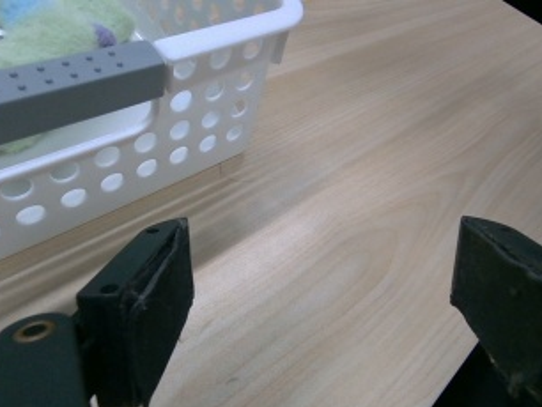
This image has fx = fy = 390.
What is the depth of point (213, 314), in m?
0.154
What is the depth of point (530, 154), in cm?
27.4
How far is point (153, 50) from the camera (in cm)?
10.9
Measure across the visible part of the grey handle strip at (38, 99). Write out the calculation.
Physical span ≈ 1.6 cm
Edge pixels: (30, 67), (46, 130)
Apparent span = √((46 - 30)² + (130 - 67)²) = 65 px
